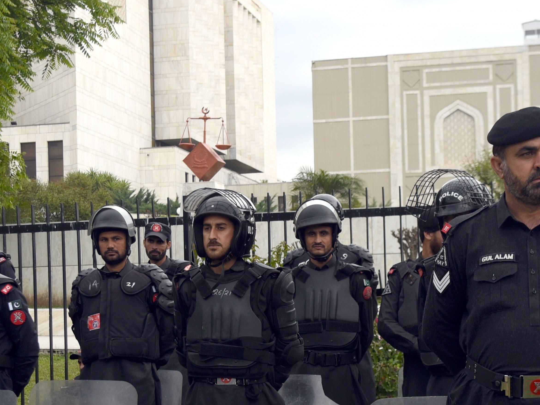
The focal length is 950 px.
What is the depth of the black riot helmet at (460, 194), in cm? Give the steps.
Edge pixels: (435, 207), (492, 196)
Physical size ~ 34.8 cm
Apparent size = sqrt((492 - 435)**2 + (207 - 196)**2) = 58 px
Distance = focal length * physical size / apparent size = 950 * 34.8 / 58 = 570.0 cm
